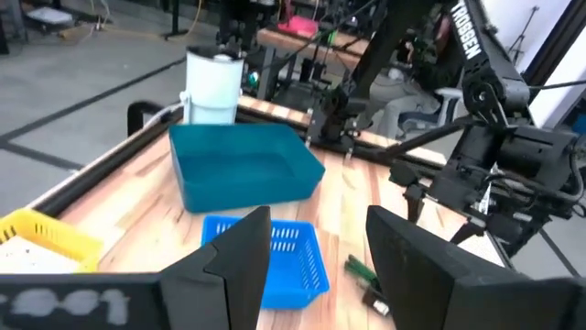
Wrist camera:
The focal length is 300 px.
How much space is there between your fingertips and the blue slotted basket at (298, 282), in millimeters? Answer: ~332 mm
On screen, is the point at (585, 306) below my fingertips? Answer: Yep
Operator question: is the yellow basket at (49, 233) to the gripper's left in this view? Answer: Yep
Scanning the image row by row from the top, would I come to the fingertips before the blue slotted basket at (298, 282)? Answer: Yep
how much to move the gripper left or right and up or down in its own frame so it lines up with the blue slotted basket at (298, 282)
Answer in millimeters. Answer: Left 7 mm, then down 234 mm
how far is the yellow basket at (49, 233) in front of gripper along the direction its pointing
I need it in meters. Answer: ~0.195 m
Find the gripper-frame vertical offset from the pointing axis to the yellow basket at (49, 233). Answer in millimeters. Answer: Down 131 mm
